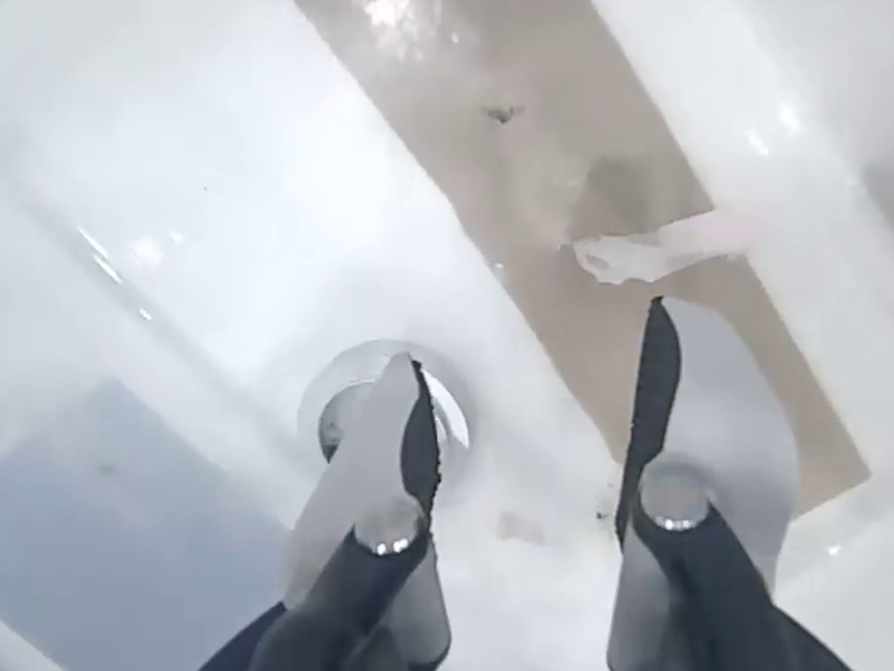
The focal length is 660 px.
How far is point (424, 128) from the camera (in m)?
0.166
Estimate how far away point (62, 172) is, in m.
0.173
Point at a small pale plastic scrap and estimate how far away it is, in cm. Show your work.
Position in the image: (658, 249)
Edges: (582, 268), (751, 231)
Apparent size = √((751 - 582)² + (268 - 231)²) = 173 px
Actual size ≈ 4.6 cm
Depth = focal length · actual size / apparent size = 660 · 4.6 / 173 = 17.5 cm
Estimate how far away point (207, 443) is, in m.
0.201
